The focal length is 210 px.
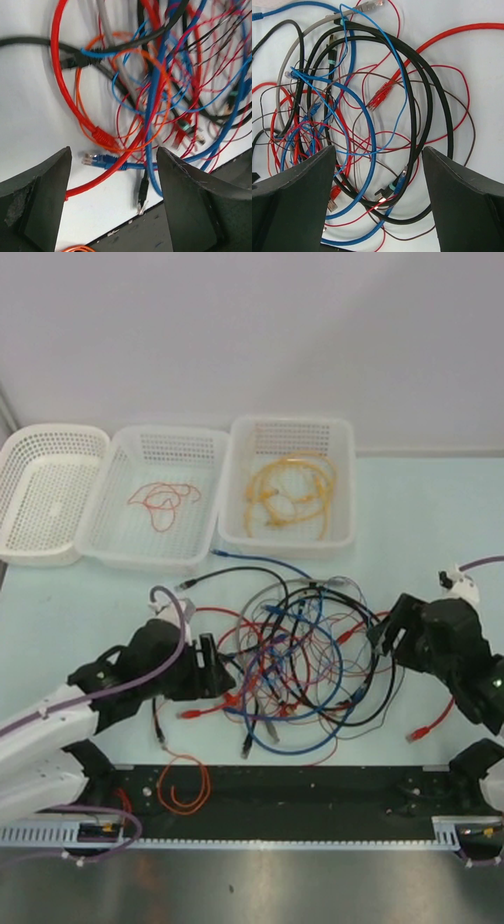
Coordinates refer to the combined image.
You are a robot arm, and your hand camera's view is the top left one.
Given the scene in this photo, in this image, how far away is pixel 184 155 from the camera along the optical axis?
9.40 inches

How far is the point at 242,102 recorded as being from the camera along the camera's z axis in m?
0.324

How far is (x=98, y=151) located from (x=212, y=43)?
191 millimetres

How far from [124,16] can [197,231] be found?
177 mm

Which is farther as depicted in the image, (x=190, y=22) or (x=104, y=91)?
(x=190, y=22)

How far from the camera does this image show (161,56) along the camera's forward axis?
0.564 ft

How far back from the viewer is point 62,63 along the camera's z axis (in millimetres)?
160

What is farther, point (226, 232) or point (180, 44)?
point (180, 44)

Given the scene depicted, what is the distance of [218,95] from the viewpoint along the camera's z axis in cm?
28.1

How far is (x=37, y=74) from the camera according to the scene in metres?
0.157

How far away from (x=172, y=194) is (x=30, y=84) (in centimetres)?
12.9

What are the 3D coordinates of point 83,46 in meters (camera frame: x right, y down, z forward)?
(-0.036, -0.067, 0.171)

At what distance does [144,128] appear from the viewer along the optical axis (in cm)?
18.1

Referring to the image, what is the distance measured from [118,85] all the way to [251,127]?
279 millimetres

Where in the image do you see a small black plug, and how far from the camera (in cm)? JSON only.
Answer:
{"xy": [143, 189], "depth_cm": 23.4}

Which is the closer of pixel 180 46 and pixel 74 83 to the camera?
pixel 74 83

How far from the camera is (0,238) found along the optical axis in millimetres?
61

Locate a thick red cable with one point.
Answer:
[59, 63]

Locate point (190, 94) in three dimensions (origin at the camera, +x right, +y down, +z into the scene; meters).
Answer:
(0.076, -0.037, 0.246)

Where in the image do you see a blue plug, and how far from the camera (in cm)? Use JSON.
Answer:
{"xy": [98, 160], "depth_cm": 19.3}
